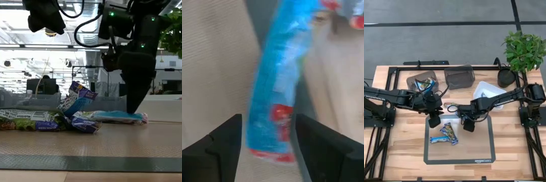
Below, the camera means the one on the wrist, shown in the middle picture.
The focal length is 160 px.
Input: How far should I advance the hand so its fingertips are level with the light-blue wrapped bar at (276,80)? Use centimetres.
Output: 0.7 cm
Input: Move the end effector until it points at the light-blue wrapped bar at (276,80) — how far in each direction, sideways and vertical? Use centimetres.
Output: right: 0.4 cm, up: 2.5 cm
